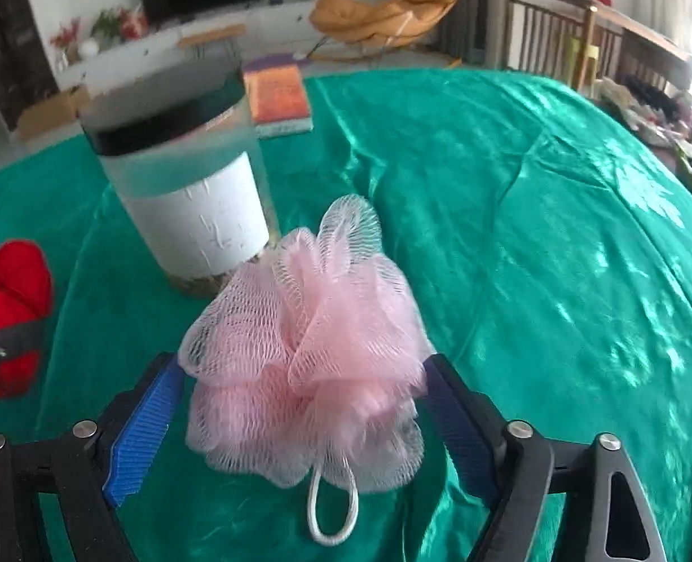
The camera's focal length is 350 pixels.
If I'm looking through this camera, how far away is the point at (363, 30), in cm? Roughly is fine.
139 cm
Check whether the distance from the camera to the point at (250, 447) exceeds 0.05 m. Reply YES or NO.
YES
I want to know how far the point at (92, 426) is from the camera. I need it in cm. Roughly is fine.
6 cm
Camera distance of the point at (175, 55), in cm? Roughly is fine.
196 cm
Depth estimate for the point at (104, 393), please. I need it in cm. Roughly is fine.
16 cm
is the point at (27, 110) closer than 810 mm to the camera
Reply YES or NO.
NO
